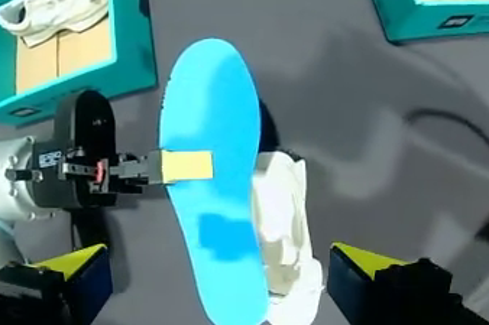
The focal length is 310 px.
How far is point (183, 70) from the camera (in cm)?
26.7
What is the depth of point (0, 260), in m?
0.256
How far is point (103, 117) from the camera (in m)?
0.288
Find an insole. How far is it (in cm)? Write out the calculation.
Position in the image: (210, 110)
Endpoints: (168, 187), (251, 184)
Span in pixels = sqrt((251 - 168)^2 + (187 - 184)^2) = 83 px
Physical span ≈ 6.8 cm
Distance from the camera = focal length * physical span / span in pixels = 310 * 6.8 / 83 = 25.4 cm
